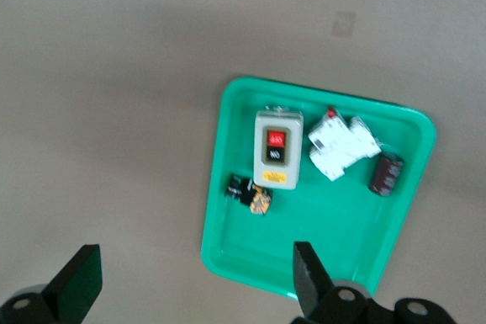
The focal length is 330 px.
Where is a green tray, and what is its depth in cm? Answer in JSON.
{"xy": [352, 225], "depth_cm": 47.1}
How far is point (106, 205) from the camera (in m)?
0.587
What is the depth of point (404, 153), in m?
0.413
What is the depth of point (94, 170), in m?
0.567
